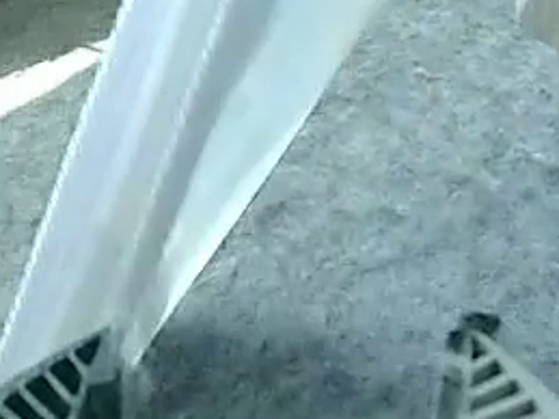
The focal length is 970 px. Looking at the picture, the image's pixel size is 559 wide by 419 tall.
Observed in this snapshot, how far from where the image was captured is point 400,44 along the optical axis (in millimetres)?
392

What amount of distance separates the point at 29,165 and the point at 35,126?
23mm

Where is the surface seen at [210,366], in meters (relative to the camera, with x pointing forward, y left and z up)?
(0.312, 0.022, -0.050)

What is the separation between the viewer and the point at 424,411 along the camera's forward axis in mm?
290

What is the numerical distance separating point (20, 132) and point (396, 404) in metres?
0.203

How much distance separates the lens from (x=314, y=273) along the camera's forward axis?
1.078 feet

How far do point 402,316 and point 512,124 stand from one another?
87 mm

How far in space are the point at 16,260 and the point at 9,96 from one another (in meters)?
0.096

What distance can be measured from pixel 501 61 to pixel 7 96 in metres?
0.206

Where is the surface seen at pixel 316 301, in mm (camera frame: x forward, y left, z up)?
(321, -12, -30)

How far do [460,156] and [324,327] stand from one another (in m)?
0.081

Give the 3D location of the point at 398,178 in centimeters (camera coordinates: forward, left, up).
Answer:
(34.8, -4.1, 1.1)

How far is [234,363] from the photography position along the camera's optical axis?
0.311 m

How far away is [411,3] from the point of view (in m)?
0.407

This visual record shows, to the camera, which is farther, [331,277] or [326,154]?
[326,154]

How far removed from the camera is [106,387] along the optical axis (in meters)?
0.122

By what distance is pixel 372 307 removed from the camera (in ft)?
1.036

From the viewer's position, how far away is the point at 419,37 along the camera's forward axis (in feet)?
1.289

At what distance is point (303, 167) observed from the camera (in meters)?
0.361
